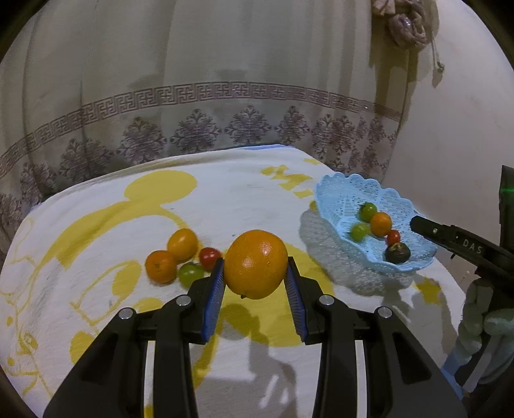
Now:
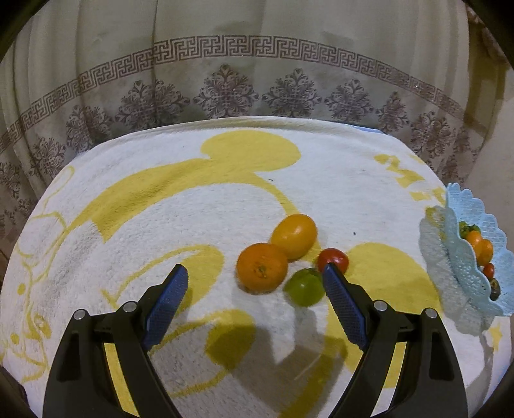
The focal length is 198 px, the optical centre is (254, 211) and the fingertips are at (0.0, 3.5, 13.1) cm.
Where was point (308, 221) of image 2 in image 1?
[189, 231]
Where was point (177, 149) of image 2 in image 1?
[108, 195]
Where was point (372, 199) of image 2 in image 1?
[255, 205]
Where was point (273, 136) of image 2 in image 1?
[177, 173]
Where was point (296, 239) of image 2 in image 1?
[181, 245]
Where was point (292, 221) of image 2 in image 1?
[178, 233]
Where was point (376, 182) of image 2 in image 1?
[261, 191]
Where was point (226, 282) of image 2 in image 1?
[143, 281]
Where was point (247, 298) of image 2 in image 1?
[157, 289]
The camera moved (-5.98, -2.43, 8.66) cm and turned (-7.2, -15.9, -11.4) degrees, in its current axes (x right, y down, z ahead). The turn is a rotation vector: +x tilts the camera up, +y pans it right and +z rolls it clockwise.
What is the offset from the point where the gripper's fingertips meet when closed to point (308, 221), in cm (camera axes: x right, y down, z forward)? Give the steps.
Match in image 1: (189, 231)
Lens distortion: too large to triangulate
Depth by eye ~ 16.6 cm
Right of the camera ~ 4.7 cm
Down from the camera ~ 0.8 cm
Offset = (right, down, depth) - fingertips = (4.7, 0.8, 16.6) - (0.0, 3.5, 13.1) = (4.7, -2.7, 3.5) cm
Would closing now pinch that exact spot? no
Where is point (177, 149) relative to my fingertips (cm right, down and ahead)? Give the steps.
Match in image 1: (108, 195)
Lens distortion: too large to triangulate
Depth by eye ~ 28.4 cm
Right of the camera ~ -12.2 cm
Down from the camera ~ -9.8 cm
Offset = (right, down, depth) - fingertips = (-12.2, -9.8, 28.4) - (0.0, 3.5, 13.1) = (-12.2, -13.3, 15.3) cm
Would closing now pinch that exact spot? no
